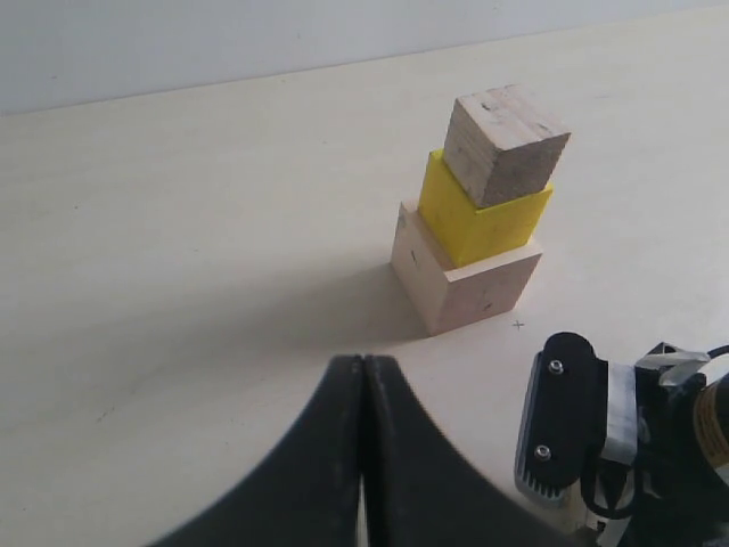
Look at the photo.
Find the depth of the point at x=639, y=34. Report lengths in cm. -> The point at x=639, y=34 sits about 75.8cm away.
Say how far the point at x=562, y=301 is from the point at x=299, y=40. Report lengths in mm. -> Somewhere around 393mm.
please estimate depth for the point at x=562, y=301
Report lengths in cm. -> I'd estimate 47.9cm.
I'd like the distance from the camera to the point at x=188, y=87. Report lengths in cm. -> Its depth is about 62.2cm.
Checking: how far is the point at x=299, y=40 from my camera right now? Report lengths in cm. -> 62.5cm from the camera.
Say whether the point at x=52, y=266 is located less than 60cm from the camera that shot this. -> yes
